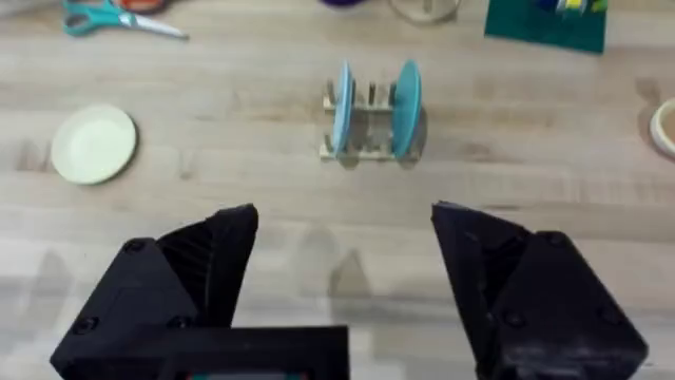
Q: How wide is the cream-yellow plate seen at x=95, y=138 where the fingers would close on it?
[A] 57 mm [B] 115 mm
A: [B] 115 mm
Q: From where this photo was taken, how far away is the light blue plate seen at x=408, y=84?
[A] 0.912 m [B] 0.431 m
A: [B] 0.431 m
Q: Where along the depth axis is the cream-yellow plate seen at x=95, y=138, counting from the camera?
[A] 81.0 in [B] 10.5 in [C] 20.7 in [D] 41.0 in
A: [C] 20.7 in
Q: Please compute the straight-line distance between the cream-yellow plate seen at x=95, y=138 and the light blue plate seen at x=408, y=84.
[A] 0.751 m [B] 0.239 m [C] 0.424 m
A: [C] 0.424 m
